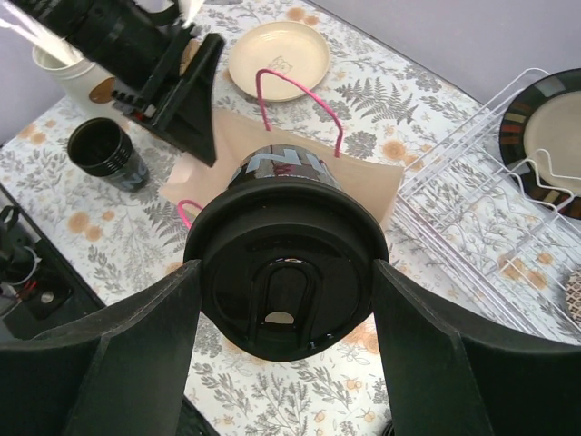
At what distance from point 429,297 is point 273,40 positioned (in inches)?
29.52

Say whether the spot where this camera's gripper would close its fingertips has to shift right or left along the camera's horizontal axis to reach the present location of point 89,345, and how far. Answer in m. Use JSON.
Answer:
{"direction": "left", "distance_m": 0.035}

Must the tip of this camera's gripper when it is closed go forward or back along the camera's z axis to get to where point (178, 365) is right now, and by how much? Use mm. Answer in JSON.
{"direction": "back", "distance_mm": 37}

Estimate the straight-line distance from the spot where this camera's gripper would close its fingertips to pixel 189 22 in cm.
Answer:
25.1

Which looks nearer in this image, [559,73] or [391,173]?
[391,173]

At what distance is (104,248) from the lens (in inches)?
24.08

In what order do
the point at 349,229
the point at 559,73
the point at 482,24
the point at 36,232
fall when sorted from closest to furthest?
the point at 349,229
the point at 559,73
the point at 482,24
the point at 36,232

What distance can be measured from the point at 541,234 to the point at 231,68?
2.041ft

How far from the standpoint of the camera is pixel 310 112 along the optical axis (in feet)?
2.21

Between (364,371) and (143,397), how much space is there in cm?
48.2

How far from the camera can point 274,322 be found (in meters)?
0.15

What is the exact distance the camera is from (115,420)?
2.89 inches

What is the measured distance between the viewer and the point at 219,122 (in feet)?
1.20

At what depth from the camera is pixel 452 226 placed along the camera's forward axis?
0.57m

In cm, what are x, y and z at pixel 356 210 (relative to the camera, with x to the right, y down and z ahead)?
(2.6, -0.5, 14.0)

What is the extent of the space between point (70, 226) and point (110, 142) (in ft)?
0.60

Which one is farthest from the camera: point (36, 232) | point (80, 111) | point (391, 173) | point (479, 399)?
point (80, 111)

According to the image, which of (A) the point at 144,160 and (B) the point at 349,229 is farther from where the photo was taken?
(A) the point at 144,160

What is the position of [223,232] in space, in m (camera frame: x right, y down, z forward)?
(-0.026, 0.004, 0.137)

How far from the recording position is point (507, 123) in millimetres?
535

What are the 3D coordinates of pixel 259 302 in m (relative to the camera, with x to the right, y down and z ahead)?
(-0.013, 0.033, 0.144)

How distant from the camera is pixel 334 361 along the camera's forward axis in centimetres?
52.1

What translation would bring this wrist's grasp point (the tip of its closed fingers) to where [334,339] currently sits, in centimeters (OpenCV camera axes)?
(2.0, 3.2, 0.5)

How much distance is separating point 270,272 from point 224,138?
26.6 cm

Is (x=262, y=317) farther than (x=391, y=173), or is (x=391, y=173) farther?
(x=391, y=173)

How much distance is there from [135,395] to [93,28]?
279mm

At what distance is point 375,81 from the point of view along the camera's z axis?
685 mm
